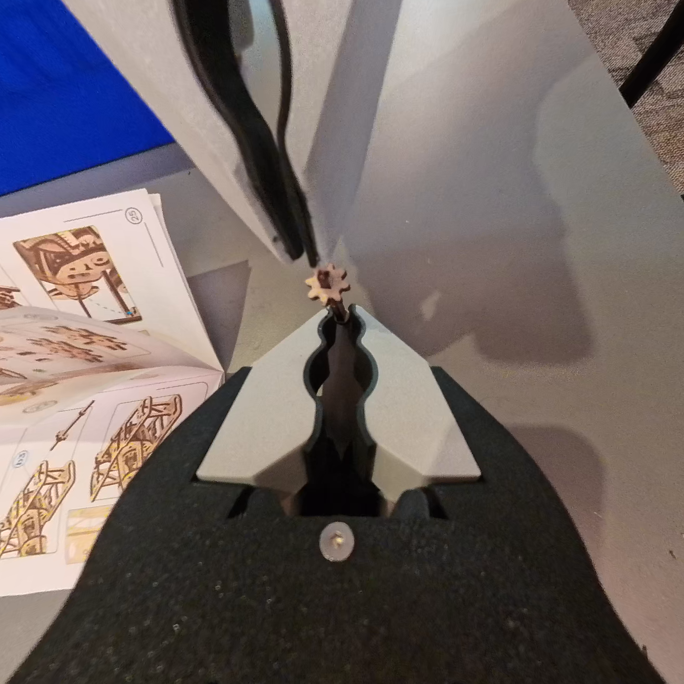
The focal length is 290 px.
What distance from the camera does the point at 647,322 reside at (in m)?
0.134

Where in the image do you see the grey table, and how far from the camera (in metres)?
(499, 259), 0.152 metres

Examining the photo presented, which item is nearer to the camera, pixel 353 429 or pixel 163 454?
pixel 163 454

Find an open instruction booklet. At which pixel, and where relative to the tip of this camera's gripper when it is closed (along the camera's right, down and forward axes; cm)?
[92, 333], offset (-11.9, 1.0, -1.6)

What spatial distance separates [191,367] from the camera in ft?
0.503

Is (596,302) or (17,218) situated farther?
(596,302)

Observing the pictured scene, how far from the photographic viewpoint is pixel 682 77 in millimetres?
891

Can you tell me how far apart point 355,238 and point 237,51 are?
0.337 ft

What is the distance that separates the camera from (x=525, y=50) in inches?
7.23

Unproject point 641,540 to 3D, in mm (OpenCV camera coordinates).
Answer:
(120, 79, 115)

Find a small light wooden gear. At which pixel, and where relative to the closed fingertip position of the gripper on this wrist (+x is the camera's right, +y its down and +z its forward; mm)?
[325,286], offset (-6, -7, -40)

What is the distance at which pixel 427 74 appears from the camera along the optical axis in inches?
7.46

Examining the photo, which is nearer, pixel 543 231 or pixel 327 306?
pixel 327 306

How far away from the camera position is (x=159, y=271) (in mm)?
128

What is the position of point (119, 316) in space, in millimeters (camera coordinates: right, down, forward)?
(-105, -12, 135)

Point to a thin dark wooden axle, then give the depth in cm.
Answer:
(337, 310), 13.1 cm

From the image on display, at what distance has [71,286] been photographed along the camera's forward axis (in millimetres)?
128

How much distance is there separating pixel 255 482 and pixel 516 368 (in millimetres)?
128

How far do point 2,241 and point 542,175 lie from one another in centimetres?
26.1

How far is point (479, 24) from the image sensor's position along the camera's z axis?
0.637ft

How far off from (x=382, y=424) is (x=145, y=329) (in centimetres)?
12.6
